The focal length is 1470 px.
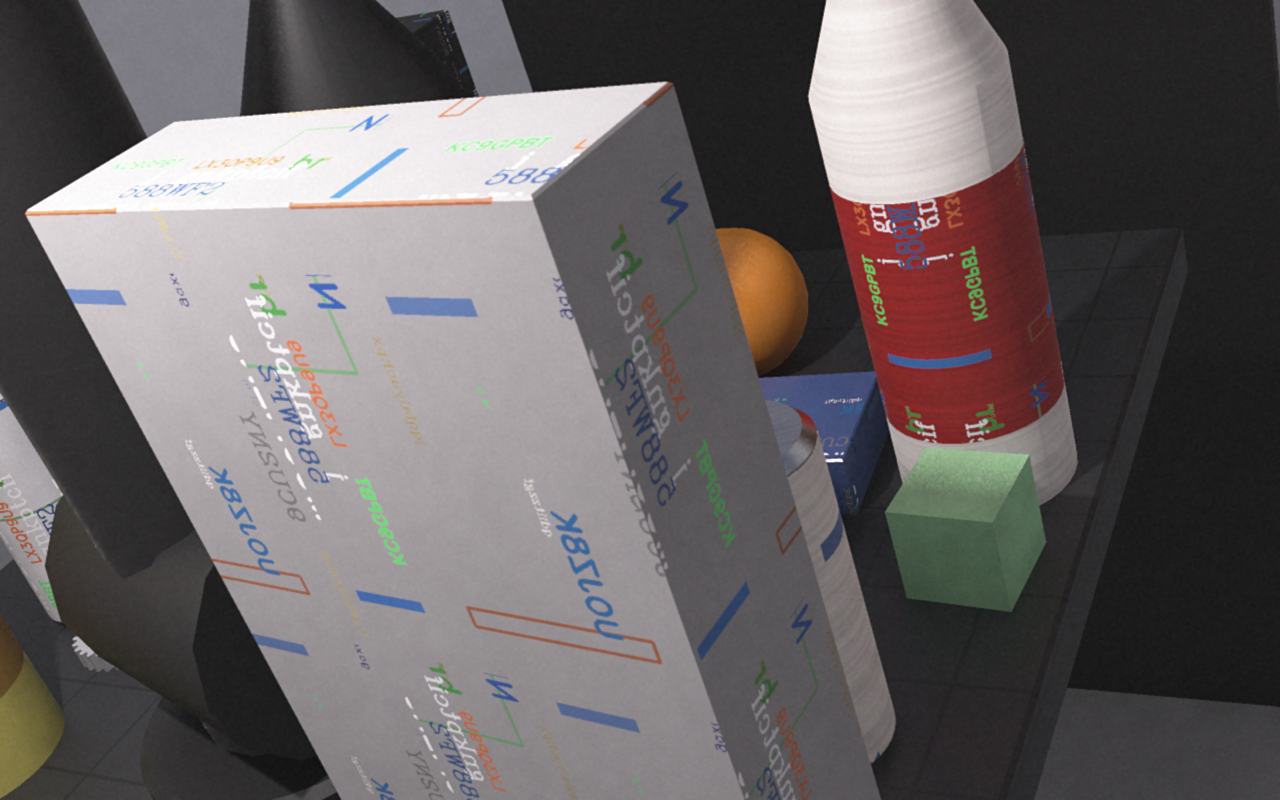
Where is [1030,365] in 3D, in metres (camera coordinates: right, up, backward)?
(0.156, 0.014, -0.589)

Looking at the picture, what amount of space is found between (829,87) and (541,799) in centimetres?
27.9

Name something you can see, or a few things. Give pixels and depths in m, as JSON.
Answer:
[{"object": "cube", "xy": [967, 528], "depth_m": 0.555}]

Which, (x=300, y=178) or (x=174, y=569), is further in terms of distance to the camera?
(x=174, y=569)

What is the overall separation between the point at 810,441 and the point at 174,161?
0.207 metres

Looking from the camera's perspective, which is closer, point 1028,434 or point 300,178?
point 300,178

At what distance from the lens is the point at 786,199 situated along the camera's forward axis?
1.286m

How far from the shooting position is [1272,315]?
1.158 m

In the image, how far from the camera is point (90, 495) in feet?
1.678

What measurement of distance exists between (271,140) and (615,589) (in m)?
0.148

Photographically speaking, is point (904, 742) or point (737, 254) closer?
point (904, 742)

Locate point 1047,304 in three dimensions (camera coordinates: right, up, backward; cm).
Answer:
(16.4, 3.8, -59.3)

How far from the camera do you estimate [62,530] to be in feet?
1.876

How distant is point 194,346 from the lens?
15.34 inches

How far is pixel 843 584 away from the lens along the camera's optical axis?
1.592 ft

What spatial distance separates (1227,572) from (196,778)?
40.07 inches

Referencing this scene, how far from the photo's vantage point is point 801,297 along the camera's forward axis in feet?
2.468

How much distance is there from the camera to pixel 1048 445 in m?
0.610
